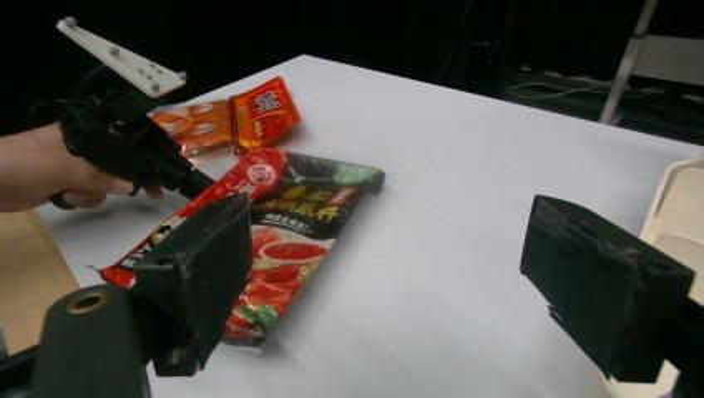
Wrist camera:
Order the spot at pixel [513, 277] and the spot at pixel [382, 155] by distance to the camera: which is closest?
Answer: The spot at pixel [513, 277]
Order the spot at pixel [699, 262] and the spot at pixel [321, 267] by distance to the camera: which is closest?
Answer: The spot at pixel [699, 262]
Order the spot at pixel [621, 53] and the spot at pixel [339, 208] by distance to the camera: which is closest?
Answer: The spot at pixel [339, 208]
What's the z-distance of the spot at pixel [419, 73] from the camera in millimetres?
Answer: 1590 mm
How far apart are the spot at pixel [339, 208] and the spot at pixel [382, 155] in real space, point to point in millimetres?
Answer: 127 mm
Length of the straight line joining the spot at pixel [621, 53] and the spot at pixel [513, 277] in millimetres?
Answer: 2107 mm
